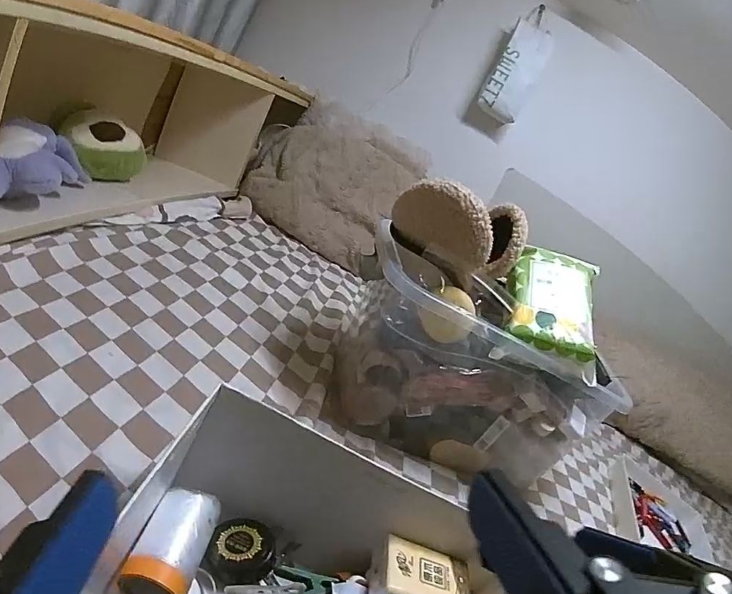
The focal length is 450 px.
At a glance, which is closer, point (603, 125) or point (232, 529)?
point (232, 529)

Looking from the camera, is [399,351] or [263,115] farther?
[263,115]

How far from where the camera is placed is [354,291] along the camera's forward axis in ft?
2.947

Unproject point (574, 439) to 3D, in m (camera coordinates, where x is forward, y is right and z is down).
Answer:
(0.548, 0.290, 0.181)

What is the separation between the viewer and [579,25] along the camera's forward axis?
1060mm

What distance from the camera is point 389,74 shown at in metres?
1.207

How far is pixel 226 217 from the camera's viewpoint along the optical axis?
0.862 m

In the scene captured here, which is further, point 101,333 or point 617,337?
point 617,337

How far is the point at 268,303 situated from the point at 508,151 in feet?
2.953

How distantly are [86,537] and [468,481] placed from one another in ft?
1.765

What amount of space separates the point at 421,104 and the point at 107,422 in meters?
1.183

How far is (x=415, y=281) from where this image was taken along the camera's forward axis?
47.5cm

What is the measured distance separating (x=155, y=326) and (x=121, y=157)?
37.6cm

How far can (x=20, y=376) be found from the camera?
11.19 inches

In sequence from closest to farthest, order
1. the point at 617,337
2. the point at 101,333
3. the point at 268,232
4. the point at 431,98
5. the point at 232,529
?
the point at 232,529 < the point at 101,333 < the point at 268,232 < the point at 617,337 < the point at 431,98

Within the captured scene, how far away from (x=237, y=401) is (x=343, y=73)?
120.5 cm

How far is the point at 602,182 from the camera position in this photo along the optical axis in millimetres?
1181

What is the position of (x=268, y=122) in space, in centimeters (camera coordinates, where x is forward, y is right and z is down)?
(107.3, -23.2, -45.0)

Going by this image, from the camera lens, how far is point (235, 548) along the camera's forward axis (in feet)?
0.838

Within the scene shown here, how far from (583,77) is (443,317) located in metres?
1.093

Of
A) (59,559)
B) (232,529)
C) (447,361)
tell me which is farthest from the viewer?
(447,361)

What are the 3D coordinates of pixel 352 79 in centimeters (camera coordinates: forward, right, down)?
(122.6, -1.9, -64.1)

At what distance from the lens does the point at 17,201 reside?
1.530 ft
